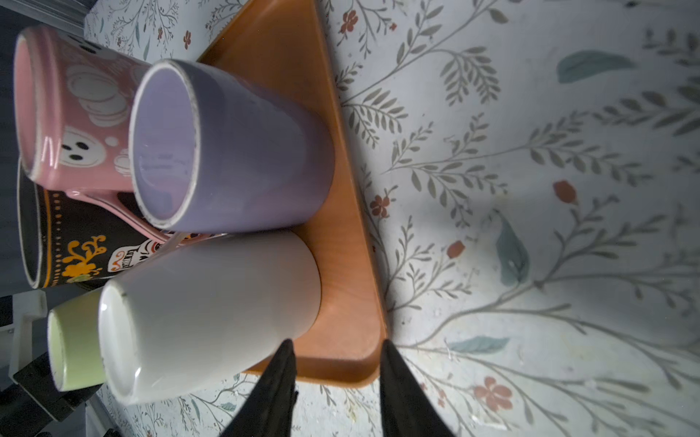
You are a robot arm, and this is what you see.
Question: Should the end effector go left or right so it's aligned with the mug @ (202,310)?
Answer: left

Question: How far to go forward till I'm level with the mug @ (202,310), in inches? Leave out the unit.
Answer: 0.9

